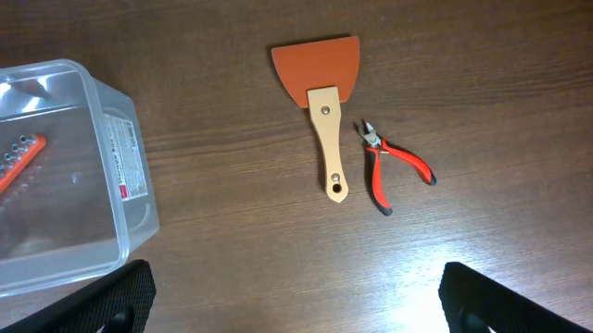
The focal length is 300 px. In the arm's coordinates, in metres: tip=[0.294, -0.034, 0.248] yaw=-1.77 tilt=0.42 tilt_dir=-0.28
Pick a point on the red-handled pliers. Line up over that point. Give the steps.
Red-handled pliers: at (380, 146)
Spot straight below the gripper: (287, 192)
Gap right in the image ≈ 0.108 m
Gap up in the image ≈ 0.056 m
Image right, in the arm's axes = (cos(yaw), sin(yaw)) = (cos(-1.77), sin(-1.77)) = (-0.198, -0.980)
Image up, in the arm's axes = (-sin(yaw), cos(yaw)) = (0.980, -0.198)
Move = gap right × image right + gap up × image up = 0.108 × (-0.198, -0.980) + 0.056 × (0.980, -0.198) = (0.033, -0.117) m
Goal = tip + move = (0.294, -0.034) + (0.033, -0.117) = (0.327, -0.151) m
Length of the move = √(0.033² + (-0.117)²) = 0.122 m
Lined up before moving (within 0.02 m)? 0.122 ≥ 0.02, so no
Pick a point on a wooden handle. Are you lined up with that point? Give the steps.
Wooden handle: at (324, 98)
Spot straight below the gripper: (287, 192)
Gap right in the image ≈ 0.042 m
Gap up in the image ≈ 0.107 m
Image right, in the arm's axes = (cos(yaw), sin(yaw)) = (cos(-1.77), sin(-1.77)) = (-0.198, -0.980)
Image up, in the arm's axes = (-sin(yaw), cos(yaw)) = (0.980, -0.198)
Move = gap right × image right + gap up × image up = 0.042 × (-0.198, -0.980) + 0.107 × (0.980, -0.198) = (0.097, -0.062) m
Goal = tip + move = (0.294, -0.034) + (0.097, -0.062) = (0.391, -0.096) m
Length of the move = √(0.097² + (-0.062)²) = 0.115 m
Lined up (within 0.02 m)? 0.115 ≥ 0.02, so no
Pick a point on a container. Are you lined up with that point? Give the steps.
Container: at (79, 217)
Spot straight below the gripper: (287, 192)
Gap right in the image ≈ -0.245 m
Gap up in the image ≈ -0.031 m
Image right, in the arm's axes = (cos(yaw), sin(yaw)) = (cos(-1.77), sin(-1.77)) = (-0.198, -0.980)
Image up, in the arm's axes = (-sin(yaw), cos(yaw)) = (0.980, -0.198)
Move = gap right × image right + gap up × image up = -0.245 × (-0.198, -0.980) + (-0.031) × (0.980, -0.198) = (0.018, 0.246) m
Goal = tip + move = (0.294, -0.034) + (0.018, 0.246) = (0.312, 0.212) m
Length of the move = √(0.018² + 0.246²) = 0.247 m
Lined up (within 0.02 m)? 0.247 ≥ 0.02, so no
